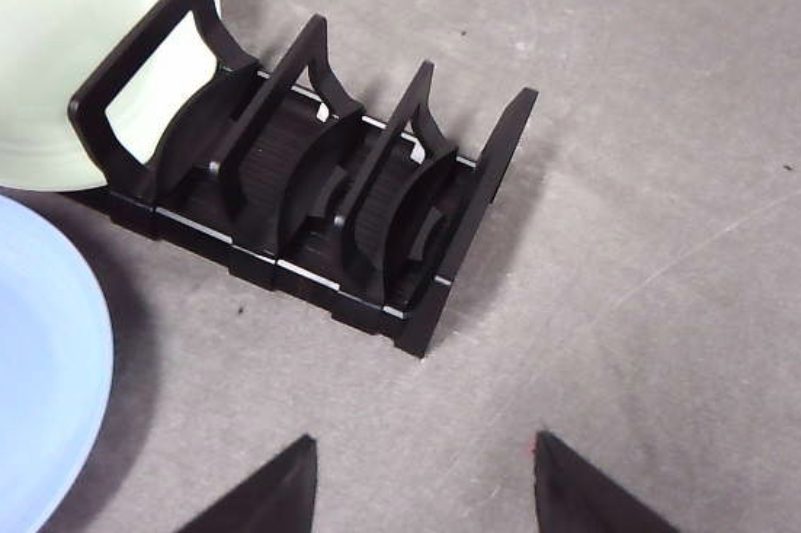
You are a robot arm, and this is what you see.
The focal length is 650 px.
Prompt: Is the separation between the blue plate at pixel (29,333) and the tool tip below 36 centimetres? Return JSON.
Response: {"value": true}

